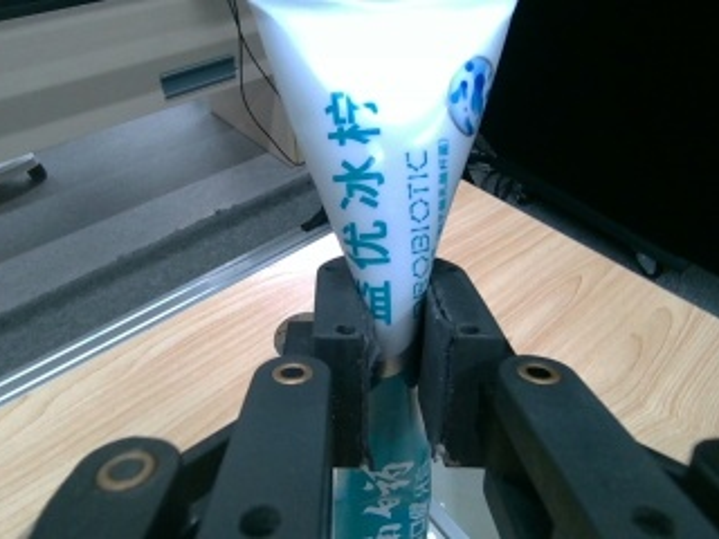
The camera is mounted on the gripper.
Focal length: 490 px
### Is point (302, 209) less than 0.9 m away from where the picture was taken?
No.

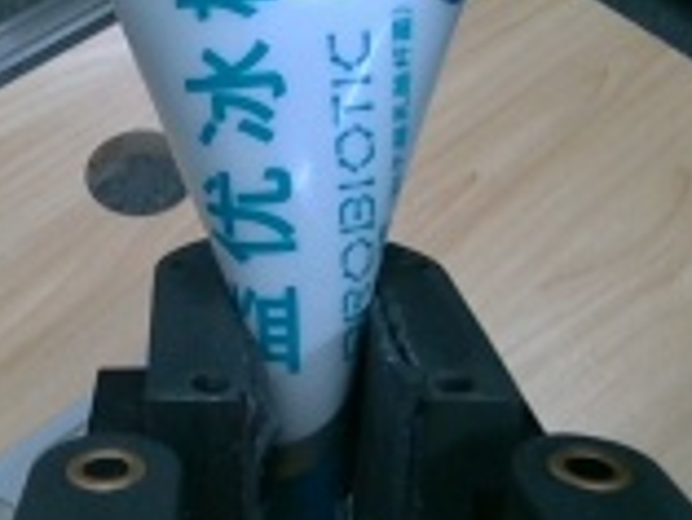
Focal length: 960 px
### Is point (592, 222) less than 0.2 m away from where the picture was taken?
No.

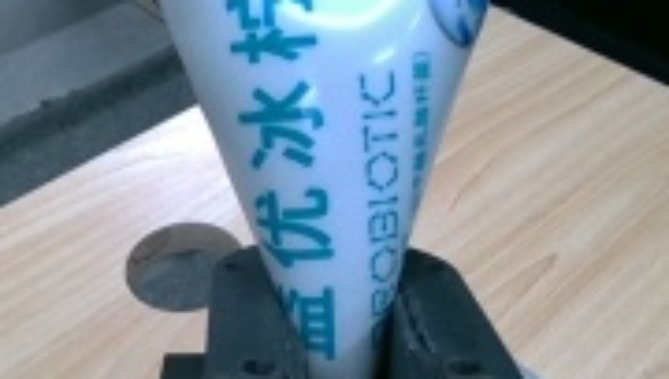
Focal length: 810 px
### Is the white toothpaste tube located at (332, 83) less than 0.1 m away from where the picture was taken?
Yes.

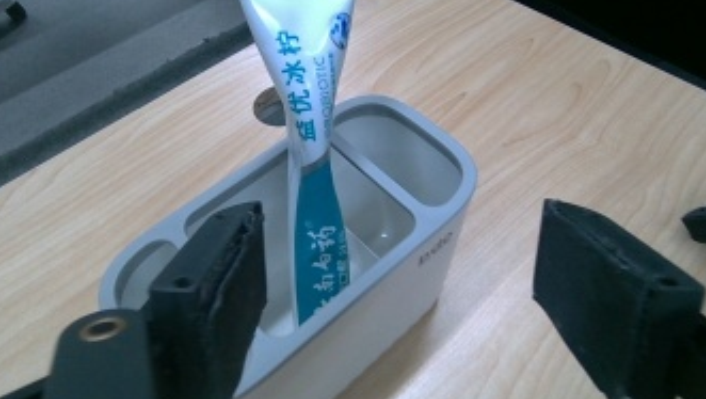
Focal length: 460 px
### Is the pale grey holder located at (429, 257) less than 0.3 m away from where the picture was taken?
Yes.

